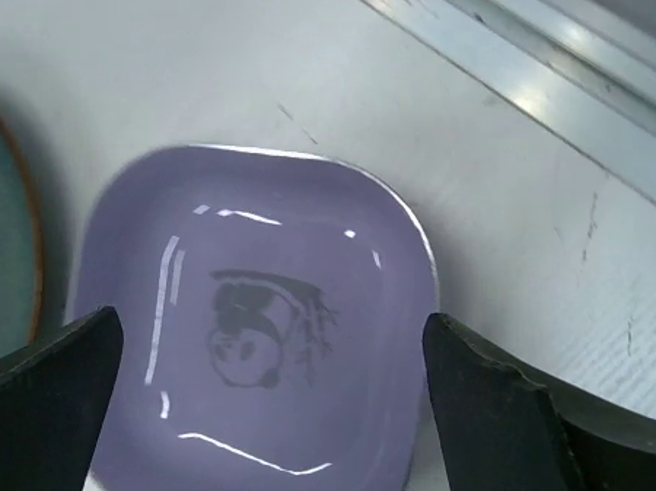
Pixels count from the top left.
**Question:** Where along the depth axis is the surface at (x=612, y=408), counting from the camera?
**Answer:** Roughly 9.1 centimeters from the viewpoint.

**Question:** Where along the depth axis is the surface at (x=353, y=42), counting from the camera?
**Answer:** Roughly 23.1 centimeters from the viewpoint.

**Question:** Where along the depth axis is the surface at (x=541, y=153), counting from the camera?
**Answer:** Roughly 20.9 centimeters from the viewpoint.

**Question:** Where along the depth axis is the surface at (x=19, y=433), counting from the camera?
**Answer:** Roughly 9.3 centimeters from the viewpoint.

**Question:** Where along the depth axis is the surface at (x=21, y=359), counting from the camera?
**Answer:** Roughly 10.4 centimeters from the viewpoint.

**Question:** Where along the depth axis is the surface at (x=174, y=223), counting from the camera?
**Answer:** Roughly 23.6 centimeters from the viewpoint.

